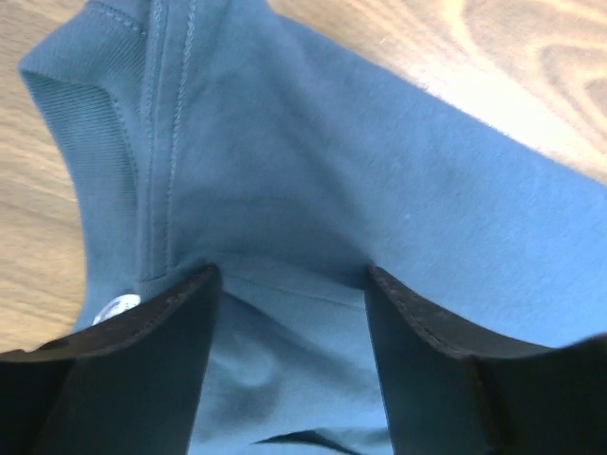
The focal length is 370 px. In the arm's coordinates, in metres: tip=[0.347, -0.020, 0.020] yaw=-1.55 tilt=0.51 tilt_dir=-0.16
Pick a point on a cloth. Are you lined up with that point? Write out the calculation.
Cloth: at (313, 152)
Going straight down, the gripper lands at: (291, 273)
Offset right in the picture ≈ 0.009 m
Offset up in the picture ≈ 0.049 m
Picture right, in the arm's axes = (cos(yaw), sin(yaw)) = (cos(-1.55), sin(-1.55)) = (0.021, -1.000)
Picture up, in the arm's axes = (-sin(yaw), cos(yaw)) = (1.000, 0.021)
Move = offset right × picture right + offset up × picture up = 0.009 × (0.021, -1.000) + 0.049 × (1.000, 0.021) = (0.049, -0.008) m
New position = tip + move = (0.347, -0.020) + (0.049, -0.008) = (0.396, -0.028) m
Distance to move = √(0.049² + (-0.008)²) = 0.050 m
Lined up (within 0.02 m)? 0.050 ≥ 0.02, so no
